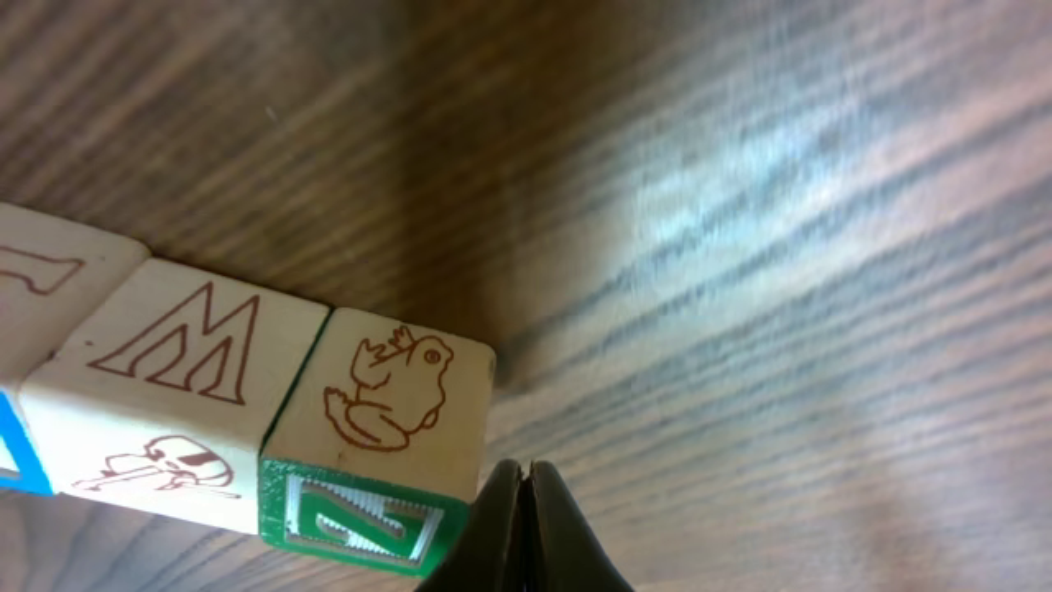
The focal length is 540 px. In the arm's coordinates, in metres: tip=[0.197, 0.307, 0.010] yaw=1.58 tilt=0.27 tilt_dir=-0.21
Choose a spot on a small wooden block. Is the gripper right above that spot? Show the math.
Small wooden block: pixel (155, 397)
Where the gripper would land: (527, 404)
Offset right in the picture ≈ -0.052 m
Offset up in the picture ≈ 0.028 m
Picture right, in the arm's axes = (cos(yaw), sin(yaw)) = (cos(1.58), sin(1.58)) = (-0.009, 1.000)
Picture up, in the arm's axes = (-sin(yaw), cos(yaw)) = (-1.000, -0.009)
Move = offset right * picture right + offset up * picture up = -0.052 * (-0.009, 1.000) + 0.028 * (-1.000, -0.009) = (-0.028, -0.052) m
Goal = tip + move = (0.197, 0.307) + (-0.028, -0.052) = (0.169, 0.255) m
Length of the move = sqrt((-0.028)^2 + (-0.052)^2) = 0.059 m
Lined up (within 0.02 m)? 0.059 >= 0.02, so no
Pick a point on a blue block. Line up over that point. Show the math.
Blue block: pixel (30, 482)
Where the gripper would land: (527, 404)
Offset right in the picture ≈ -0.078 m
Offset up in the picture ≈ 0.010 m (as if seen from straight overhead; perspective puts the point's pixel below the landing spot)
Picture right, in the arm's axes = (cos(yaw), sin(yaw)) = (cos(1.58), sin(1.58)) = (-0.009, 1.000)
Picture up, in the arm's axes = (-sin(yaw), cos(yaw)) = (-1.000, -0.009)
Move = offset right * picture right + offset up * picture up = -0.078 * (-0.009, 1.000) + 0.010 * (-1.000, -0.009) = (-0.009, -0.078) m
Goal = tip + move = (0.197, 0.307) + (-0.009, -0.078) = (0.188, 0.229) m
Length of the move = sqrt((-0.009)^2 + (-0.078)^2) = 0.079 m
Lined up already (within 0.02 m)? 0.079 >= 0.02, so no
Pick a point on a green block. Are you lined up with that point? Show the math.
Green block: pixel (341, 517)
Where the gripper would land: (527, 404)
Offset right in the picture ≈ -0.027 m
Offset up in the picture ≈ 0.008 m (as if seen from straight overhead; perspective puts the point's pixel below the landing spot)
Picture right, in the arm's axes = (cos(yaw), sin(yaw)) = (cos(1.58), sin(1.58)) = (-0.009, 1.000)
Picture up, in the arm's axes = (-sin(yaw), cos(yaw)) = (-1.000, -0.009)
Move = offset right * picture right + offset up * picture up = -0.027 * (-0.009, 1.000) + 0.008 * (-1.000, -0.009) = (-0.008, -0.027) m
Goal = tip + move = (0.197, 0.307) + (-0.008, -0.027) = (0.189, 0.280) m
Length of the move = sqrt((-0.008)^2 + (-0.027)^2) = 0.028 m
Lined up (within 0.02 m)? 0.028 >= 0.02, so no
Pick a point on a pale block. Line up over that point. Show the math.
Pale block: pixel (68, 262)
Where the gripper would land: (527, 404)
Offset right in the picture ≈ -0.073 m
Offset up in the picture ≈ 0.038 m
Picture right, in the arm's axes = (cos(yaw), sin(yaw)) = (cos(1.58), sin(1.58)) = (-0.009, 1.000)
Picture up, in the arm's axes = (-sin(yaw), cos(yaw)) = (-1.000, -0.009)
Move = offset right * picture right + offset up * picture up = -0.073 * (-0.009, 1.000) + 0.038 * (-1.000, -0.009) = (-0.037, -0.073) m
Goal = tip + move = (0.197, 0.307) + (-0.037, -0.073) = (0.160, 0.234) m
Length of the move = sqrt((-0.037)^2 + (-0.073)^2) = 0.082 m
Lined up already (within 0.02 m)? 0.082 >= 0.02, so no
